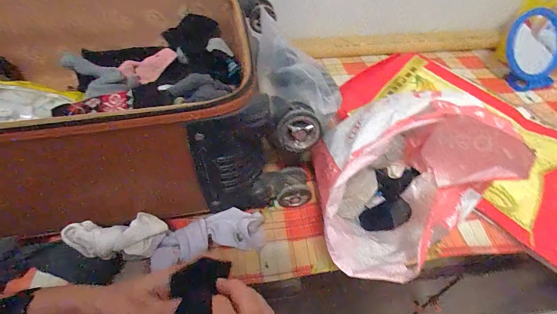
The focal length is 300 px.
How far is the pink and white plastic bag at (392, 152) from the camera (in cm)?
35.1
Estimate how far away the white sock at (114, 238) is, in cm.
39.4
